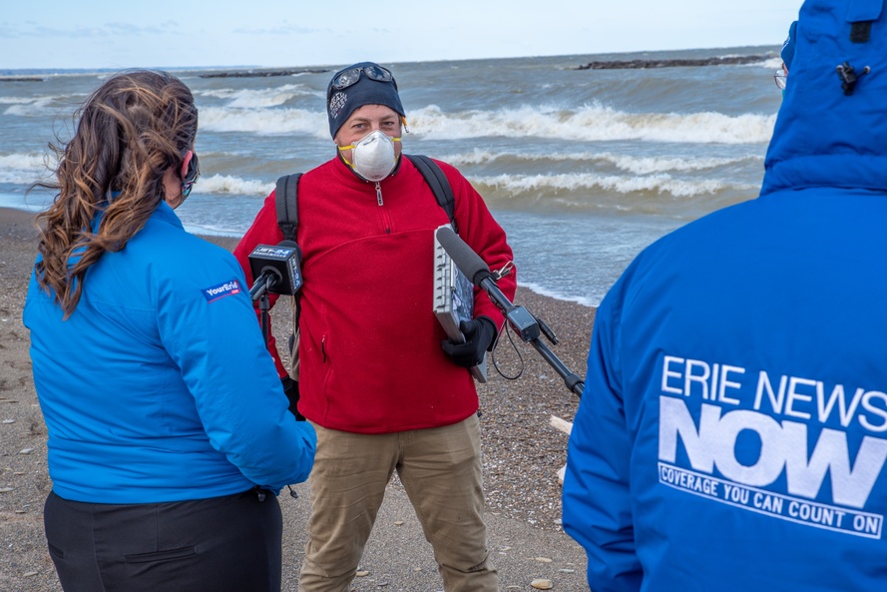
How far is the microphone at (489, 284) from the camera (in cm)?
255.9
